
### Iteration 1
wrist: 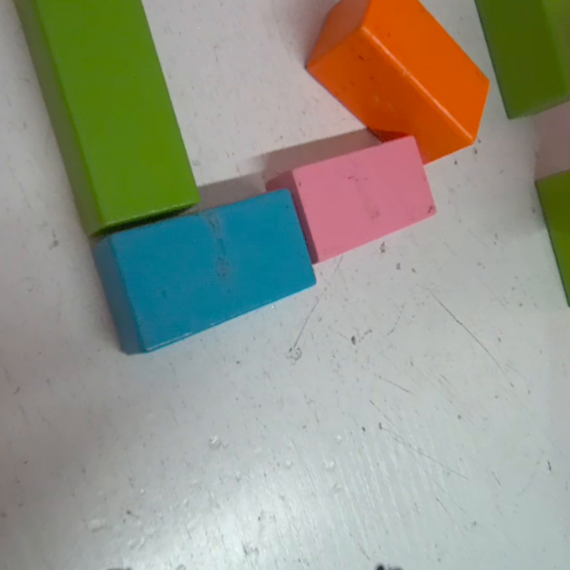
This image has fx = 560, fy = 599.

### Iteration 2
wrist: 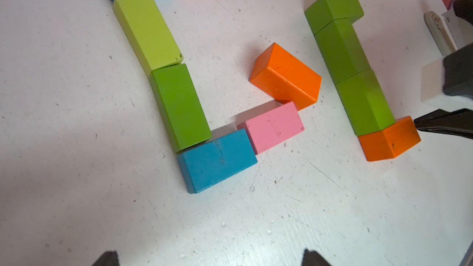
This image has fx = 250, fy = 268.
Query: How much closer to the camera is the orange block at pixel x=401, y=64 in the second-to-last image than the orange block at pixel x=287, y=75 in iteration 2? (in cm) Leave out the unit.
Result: 3.8

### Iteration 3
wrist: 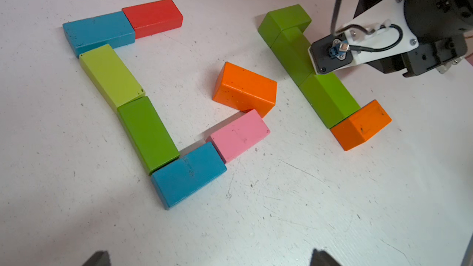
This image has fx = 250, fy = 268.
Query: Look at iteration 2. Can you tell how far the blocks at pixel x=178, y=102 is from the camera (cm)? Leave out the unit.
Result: 18.9

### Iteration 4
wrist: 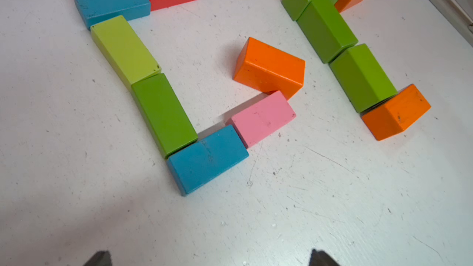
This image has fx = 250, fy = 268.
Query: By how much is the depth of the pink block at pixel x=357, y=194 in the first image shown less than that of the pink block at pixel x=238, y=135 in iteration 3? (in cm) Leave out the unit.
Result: 5.2
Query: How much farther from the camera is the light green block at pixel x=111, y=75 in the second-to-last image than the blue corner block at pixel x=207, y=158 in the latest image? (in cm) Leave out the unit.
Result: 3.5
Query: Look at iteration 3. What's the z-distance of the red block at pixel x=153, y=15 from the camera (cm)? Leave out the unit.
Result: 26.9
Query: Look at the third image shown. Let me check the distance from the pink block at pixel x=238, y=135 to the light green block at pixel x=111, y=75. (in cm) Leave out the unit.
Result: 12.8
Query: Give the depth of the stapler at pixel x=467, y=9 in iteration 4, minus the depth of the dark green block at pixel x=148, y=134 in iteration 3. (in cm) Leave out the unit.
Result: 16.9
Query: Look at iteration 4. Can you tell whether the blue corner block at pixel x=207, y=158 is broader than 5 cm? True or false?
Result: false
